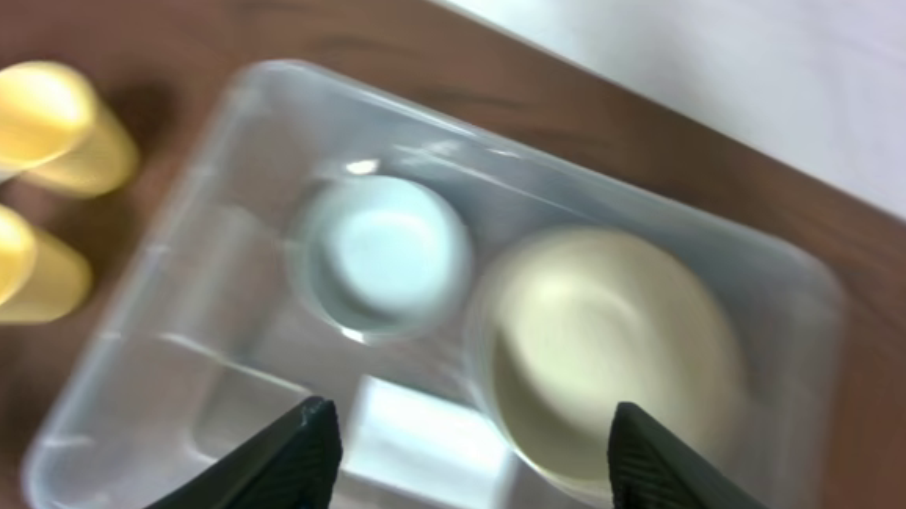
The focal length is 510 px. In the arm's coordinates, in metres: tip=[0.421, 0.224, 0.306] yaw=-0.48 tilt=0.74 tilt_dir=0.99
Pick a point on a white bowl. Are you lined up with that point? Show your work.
White bowl: pixel (380, 248)
Going straight down, the gripper lands at: (429, 420)
Gap right in the image ≈ -0.045 m
Gap up in the image ≈ 0.133 m
Image right, in the arm's axes = (cos(yaw), sin(yaw)) = (cos(-0.48), sin(-0.48)) = (0.887, -0.462)
Image up, in the arm's axes = (-sin(yaw), cos(yaw)) = (0.462, 0.887)
Move = gap right · image right + gap up · image up = -0.045 · (0.887, -0.462) + 0.133 · (0.462, 0.887) = (0.022, 0.139) m
New position = tip + move = (0.421, 0.224) + (0.022, 0.139) = (0.443, 0.363) m
Distance to move = √(0.022² + 0.139²) = 0.141 m
Lined up (within 0.02 m)? 0.141 ≥ 0.02, so no
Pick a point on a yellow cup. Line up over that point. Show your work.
Yellow cup: pixel (30, 279)
Going straight down, the gripper lands at: (429, 420)
Gap right in the image ≈ -0.253 m
Gap up in the image ≈ 0.081 m
Image right, in the arm's axes = (cos(yaw), sin(yaw)) = (cos(-0.48), sin(-0.48)) = (0.887, -0.462)
Image up, in the arm's axes = (-sin(yaw), cos(yaw)) = (0.462, 0.887)
Move = gap right · image right + gap up · image up = -0.253 · (0.887, -0.462) + 0.081 · (0.462, 0.887) = (-0.187, 0.189) m
New position = tip + move = (0.421, 0.224) + (-0.187, 0.189) = (0.234, 0.413) m
Distance to move = √((-0.187)² + 0.189²) = 0.266 m
Lined up already (within 0.02 m)? 0.266 ≥ 0.02, so no
